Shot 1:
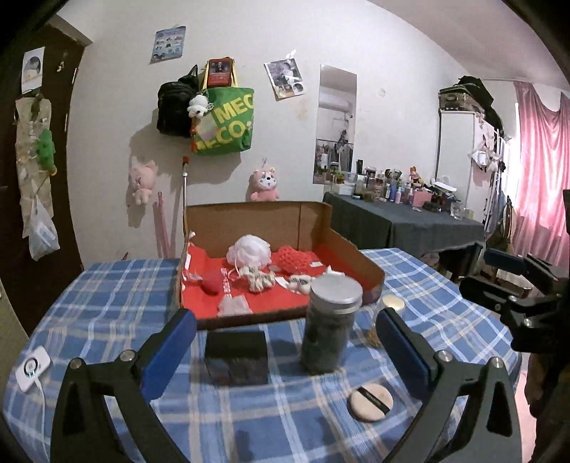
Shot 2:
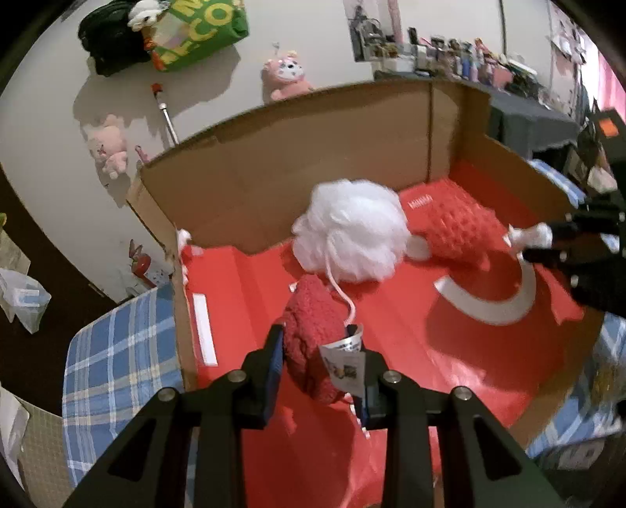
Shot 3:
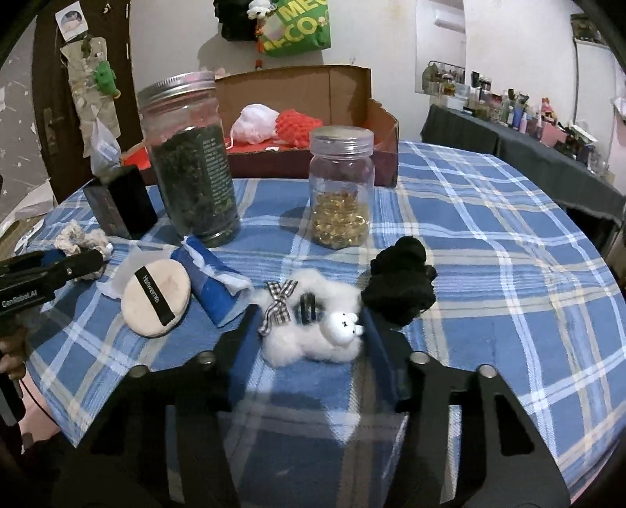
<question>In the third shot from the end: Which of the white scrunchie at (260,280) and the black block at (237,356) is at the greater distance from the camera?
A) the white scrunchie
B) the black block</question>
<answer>A</answer>
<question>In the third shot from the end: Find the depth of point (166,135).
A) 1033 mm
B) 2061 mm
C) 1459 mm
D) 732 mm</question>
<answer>A</answer>
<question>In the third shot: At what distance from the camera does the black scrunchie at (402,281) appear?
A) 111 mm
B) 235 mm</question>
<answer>A</answer>
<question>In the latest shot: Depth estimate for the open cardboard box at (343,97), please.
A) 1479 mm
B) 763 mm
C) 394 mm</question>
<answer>C</answer>
